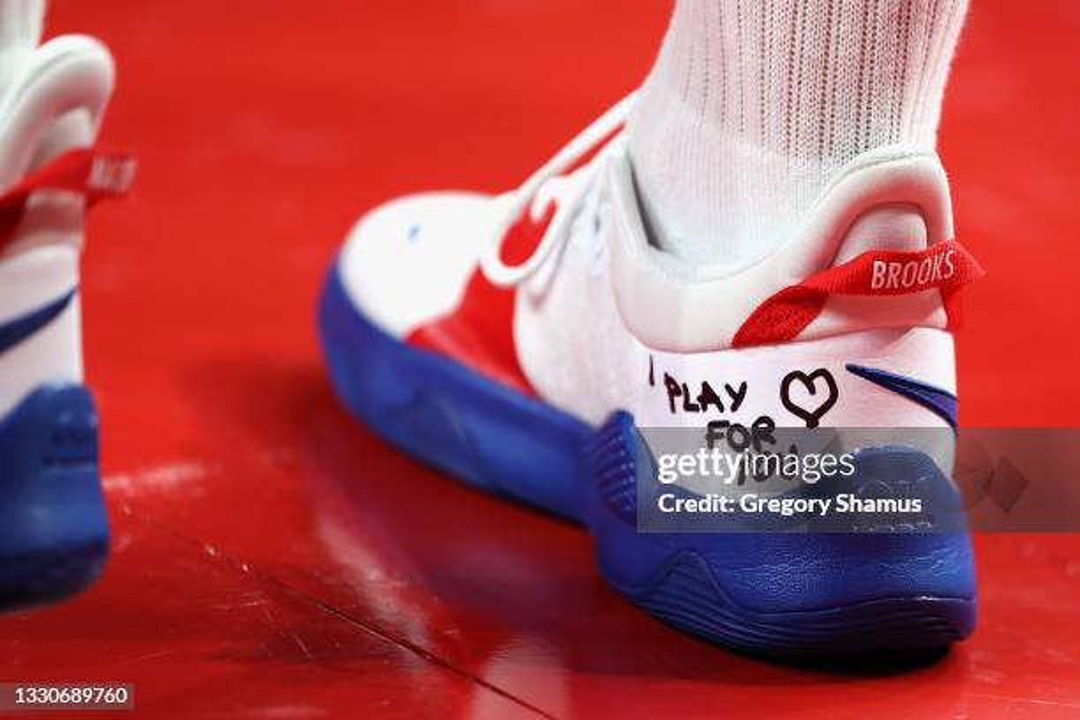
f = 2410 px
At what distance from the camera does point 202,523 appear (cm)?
approximately 64.8 cm

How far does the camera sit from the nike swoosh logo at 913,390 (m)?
approximately 0.561 m

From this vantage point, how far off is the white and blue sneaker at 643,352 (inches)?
approximately 23.8 in

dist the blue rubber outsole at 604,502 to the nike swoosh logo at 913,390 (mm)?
approximately 99 mm

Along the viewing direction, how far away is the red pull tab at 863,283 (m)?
approximately 0.548 m

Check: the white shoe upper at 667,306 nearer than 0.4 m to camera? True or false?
false

